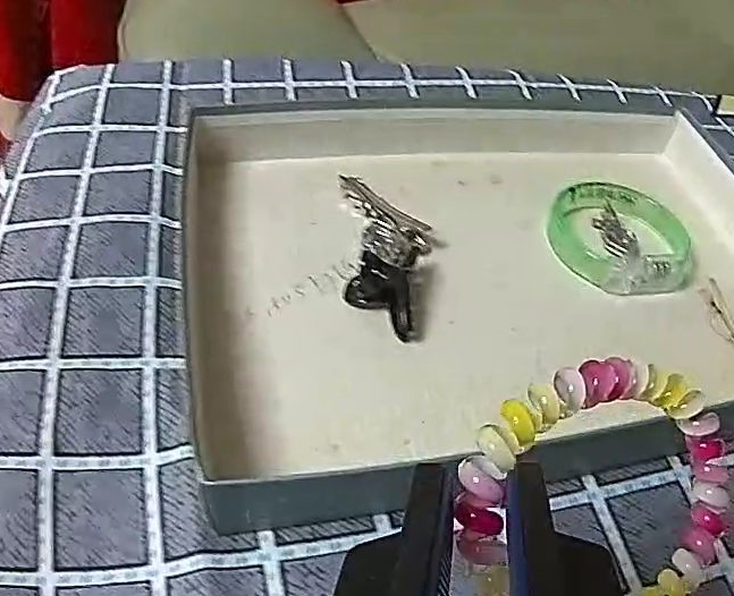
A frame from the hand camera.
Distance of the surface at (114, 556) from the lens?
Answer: 21.3 centimeters
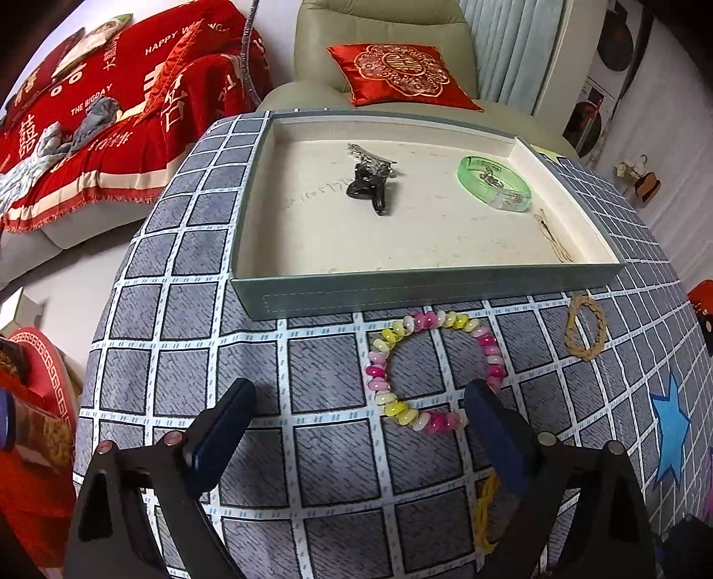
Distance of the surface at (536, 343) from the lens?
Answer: 14.4 centimeters
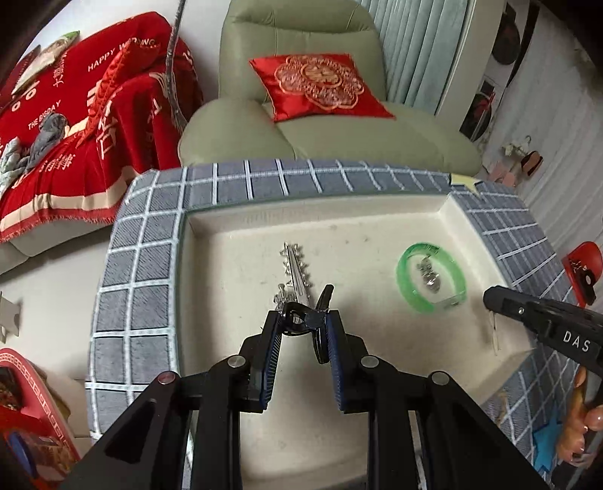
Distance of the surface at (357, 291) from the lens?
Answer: 18.4 centimeters
